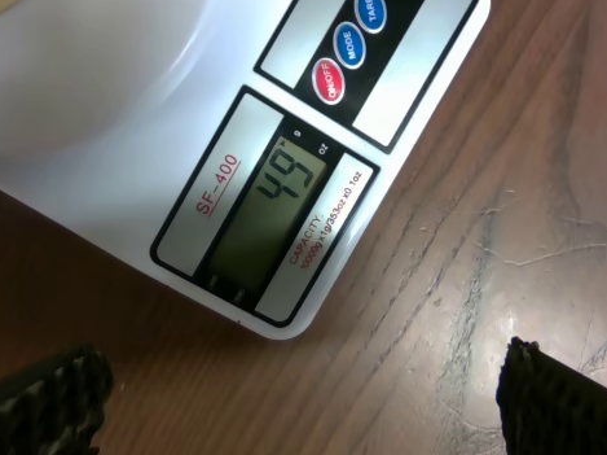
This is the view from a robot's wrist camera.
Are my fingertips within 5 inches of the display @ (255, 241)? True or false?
True.
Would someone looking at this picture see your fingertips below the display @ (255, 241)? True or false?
True.
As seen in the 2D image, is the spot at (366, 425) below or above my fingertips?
Below.
